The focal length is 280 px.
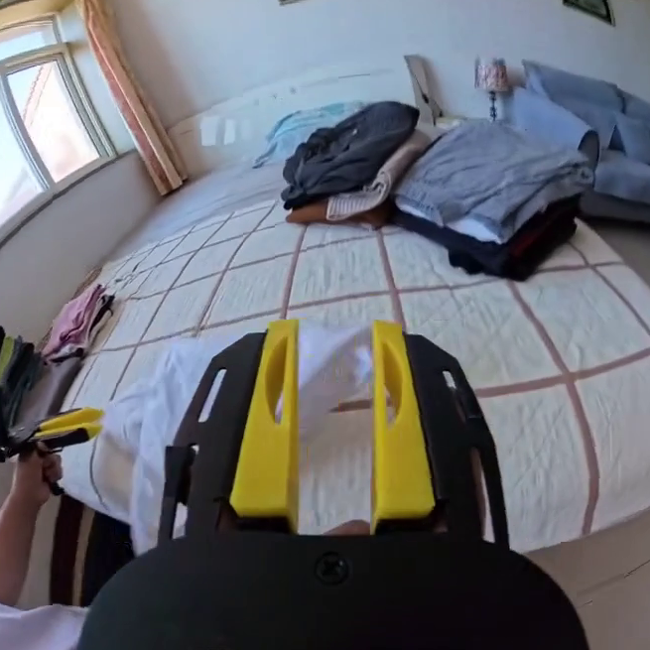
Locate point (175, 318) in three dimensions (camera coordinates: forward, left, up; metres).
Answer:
(0.547, 0.319, 0.021)

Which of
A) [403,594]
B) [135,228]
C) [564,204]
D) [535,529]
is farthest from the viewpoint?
[135,228]

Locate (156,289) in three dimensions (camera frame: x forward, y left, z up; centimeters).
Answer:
(69.7, 46.8, 11.0)

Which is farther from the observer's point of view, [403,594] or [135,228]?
[135,228]

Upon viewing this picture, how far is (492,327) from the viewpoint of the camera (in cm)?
31.4

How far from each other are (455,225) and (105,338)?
0.84 m

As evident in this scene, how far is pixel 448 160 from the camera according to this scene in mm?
439

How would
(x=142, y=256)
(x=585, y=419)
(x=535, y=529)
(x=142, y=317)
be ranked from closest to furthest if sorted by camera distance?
(x=535, y=529) → (x=585, y=419) → (x=142, y=317) → (x=142, y=256)

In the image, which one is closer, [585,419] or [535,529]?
[535,529]

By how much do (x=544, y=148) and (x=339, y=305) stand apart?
0.45 m

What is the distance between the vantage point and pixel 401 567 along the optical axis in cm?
3.8

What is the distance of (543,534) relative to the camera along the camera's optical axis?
15.3 cm

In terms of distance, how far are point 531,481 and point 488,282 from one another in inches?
11.37

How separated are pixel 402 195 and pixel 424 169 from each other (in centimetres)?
7.1

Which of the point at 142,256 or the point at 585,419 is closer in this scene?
the point at 585,419

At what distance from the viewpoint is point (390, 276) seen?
44.6 centimetres

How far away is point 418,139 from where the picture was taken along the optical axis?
1.700ft

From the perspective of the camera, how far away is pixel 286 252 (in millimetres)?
603

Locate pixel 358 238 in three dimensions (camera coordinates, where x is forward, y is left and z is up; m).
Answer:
(0.561, -0.068, 0.179)

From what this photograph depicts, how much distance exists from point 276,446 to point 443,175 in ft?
1.65

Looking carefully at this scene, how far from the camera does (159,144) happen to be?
1.58 meters

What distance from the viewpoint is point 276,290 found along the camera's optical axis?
50.5cm

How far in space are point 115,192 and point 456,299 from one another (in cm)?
207.7
